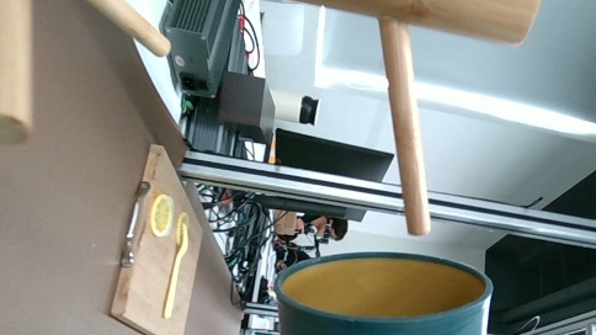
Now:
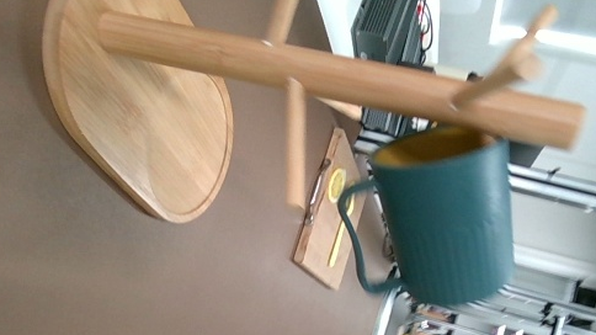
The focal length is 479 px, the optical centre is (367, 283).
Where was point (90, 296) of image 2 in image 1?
out of view
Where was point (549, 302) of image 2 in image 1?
hidden
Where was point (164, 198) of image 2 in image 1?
out of view
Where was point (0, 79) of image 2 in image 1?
out of view
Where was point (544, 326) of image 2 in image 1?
out of view
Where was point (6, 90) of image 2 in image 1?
out of view
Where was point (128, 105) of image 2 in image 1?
out of view
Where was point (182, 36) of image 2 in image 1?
out of view
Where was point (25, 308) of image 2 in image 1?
out of view
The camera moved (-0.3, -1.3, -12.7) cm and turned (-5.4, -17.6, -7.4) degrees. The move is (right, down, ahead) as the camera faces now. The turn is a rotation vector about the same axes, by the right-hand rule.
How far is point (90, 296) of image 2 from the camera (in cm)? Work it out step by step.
Same point in image 1: out of view, so can't triangulate
Depth ~ 34.4 cm
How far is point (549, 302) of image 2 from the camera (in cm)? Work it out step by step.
Same point in image 1: hidden, so can't triangulate
Depth ~ 191.8 cm
